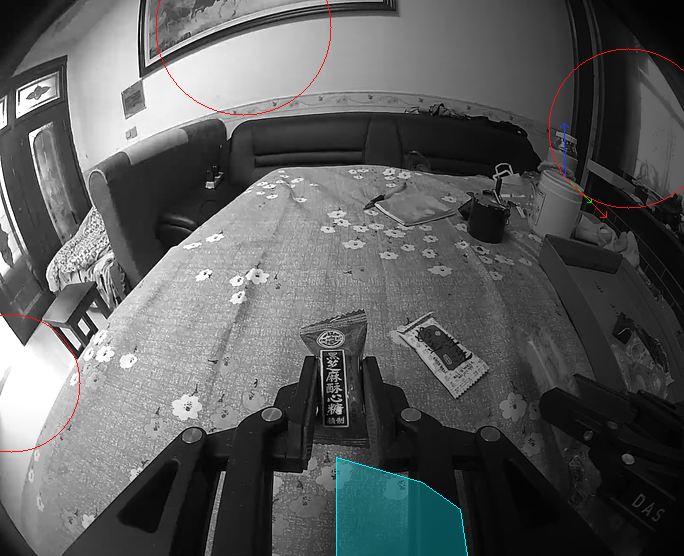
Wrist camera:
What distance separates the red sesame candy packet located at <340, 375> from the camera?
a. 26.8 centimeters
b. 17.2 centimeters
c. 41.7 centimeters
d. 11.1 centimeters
d
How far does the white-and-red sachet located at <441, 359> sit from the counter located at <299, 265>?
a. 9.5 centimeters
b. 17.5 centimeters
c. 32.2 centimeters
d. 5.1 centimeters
b
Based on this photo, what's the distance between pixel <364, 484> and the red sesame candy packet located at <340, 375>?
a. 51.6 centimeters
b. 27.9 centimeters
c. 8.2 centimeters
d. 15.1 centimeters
c
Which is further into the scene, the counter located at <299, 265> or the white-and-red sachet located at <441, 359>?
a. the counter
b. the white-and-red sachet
a
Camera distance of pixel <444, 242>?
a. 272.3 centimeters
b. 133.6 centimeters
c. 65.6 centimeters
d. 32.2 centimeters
d
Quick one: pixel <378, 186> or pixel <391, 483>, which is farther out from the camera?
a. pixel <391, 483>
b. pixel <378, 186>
b
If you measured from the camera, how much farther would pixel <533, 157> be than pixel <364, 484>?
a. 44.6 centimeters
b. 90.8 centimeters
b
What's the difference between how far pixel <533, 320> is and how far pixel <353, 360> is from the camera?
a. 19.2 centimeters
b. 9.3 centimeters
b
